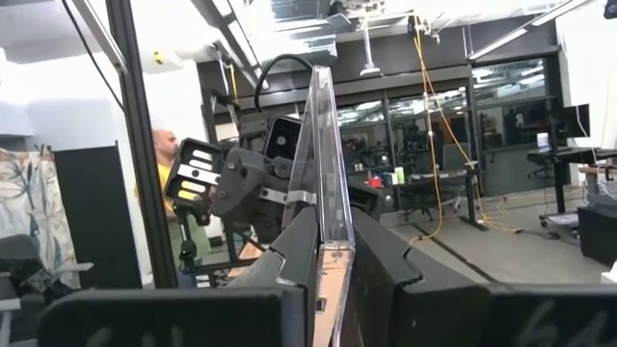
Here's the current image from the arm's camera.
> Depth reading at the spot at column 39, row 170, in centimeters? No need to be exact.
Around 263 cm.
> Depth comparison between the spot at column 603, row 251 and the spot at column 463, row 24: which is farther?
The spot at column 463, row 24.
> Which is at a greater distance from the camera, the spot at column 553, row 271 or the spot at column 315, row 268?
The spot at column 553, row 271.
